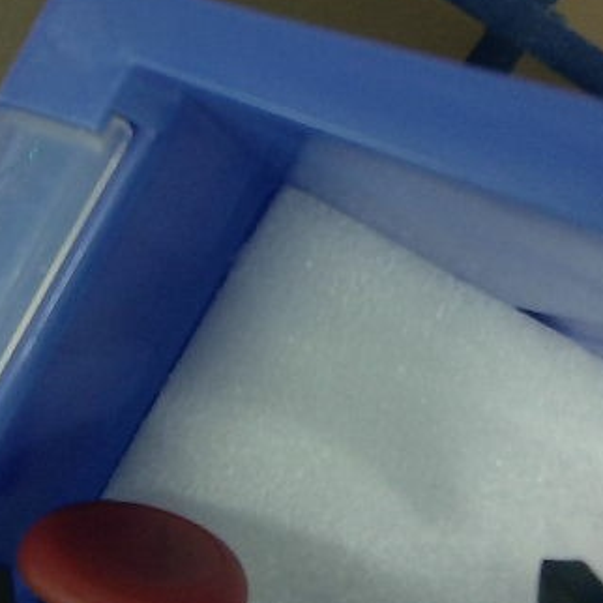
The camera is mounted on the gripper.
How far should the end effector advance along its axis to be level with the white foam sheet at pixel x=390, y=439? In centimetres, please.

1.3

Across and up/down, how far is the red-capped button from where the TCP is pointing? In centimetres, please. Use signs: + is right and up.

-2.3, 1.4

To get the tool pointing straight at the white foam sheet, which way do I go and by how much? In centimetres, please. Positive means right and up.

2.5, 2.4

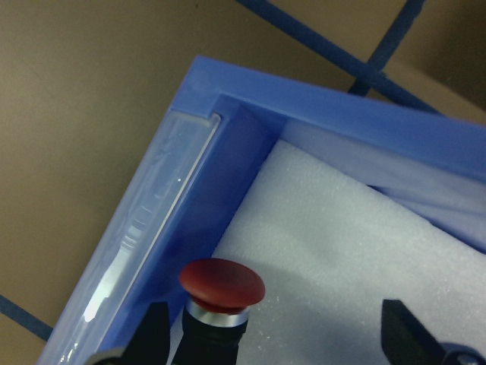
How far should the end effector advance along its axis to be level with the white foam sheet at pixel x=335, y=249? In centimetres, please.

2.5

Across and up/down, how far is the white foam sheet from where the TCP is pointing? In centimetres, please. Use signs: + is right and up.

3.4, 2.1

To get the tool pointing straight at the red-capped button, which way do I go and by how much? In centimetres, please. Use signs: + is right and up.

-2.2, 1.7

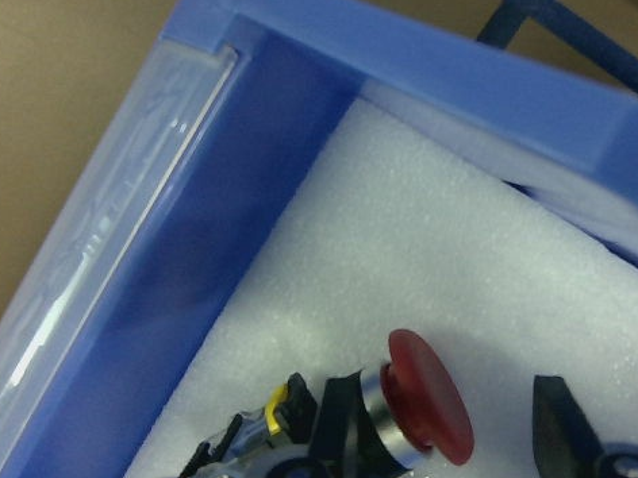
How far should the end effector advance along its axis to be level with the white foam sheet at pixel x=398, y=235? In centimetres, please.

3.4

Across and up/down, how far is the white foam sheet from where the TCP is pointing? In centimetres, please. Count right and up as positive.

-1.2, 4.0

